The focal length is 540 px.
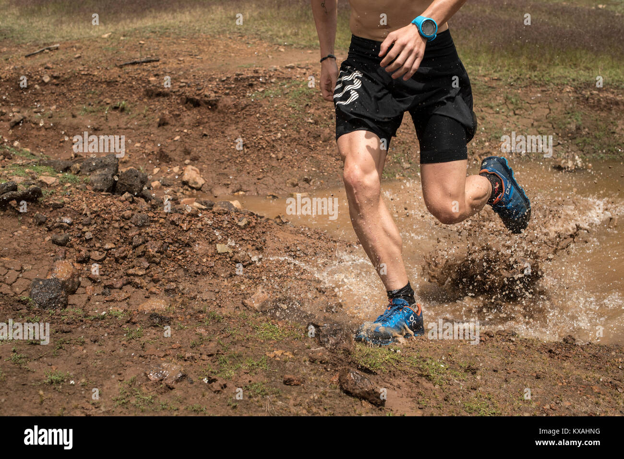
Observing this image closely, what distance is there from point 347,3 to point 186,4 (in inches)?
147

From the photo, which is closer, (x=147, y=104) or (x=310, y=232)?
(x=310, y=232)

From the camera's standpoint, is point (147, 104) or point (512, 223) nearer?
point (512, 223)

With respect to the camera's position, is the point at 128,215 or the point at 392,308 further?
the point at 128,215

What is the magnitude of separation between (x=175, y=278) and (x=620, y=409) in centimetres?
260

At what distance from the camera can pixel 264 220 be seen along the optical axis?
4523 mm

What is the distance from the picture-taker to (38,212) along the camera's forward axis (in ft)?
12.2

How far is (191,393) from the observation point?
2.25 metres

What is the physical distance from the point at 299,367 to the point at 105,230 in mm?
1938

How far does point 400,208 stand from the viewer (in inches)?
204

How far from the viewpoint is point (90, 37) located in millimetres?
9594

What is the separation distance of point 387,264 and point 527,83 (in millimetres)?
5847

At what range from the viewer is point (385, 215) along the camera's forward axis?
9.52 feet

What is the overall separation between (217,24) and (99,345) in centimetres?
901

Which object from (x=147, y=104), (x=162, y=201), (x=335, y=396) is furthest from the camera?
(x=147, y=104)

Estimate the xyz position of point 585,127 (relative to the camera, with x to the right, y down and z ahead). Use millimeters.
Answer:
(3466, -1293, 6793)

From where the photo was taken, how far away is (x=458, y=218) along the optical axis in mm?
3150

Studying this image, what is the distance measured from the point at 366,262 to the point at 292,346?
147 cm

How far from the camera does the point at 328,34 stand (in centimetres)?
337

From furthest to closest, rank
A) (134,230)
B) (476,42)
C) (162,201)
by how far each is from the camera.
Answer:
1. (476,42)
2. (162,201)
3. (134,230)

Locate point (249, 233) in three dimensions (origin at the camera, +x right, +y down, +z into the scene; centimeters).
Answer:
(-49, 3, 415)

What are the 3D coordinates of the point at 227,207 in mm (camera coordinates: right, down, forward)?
(-738, -194, 4668)
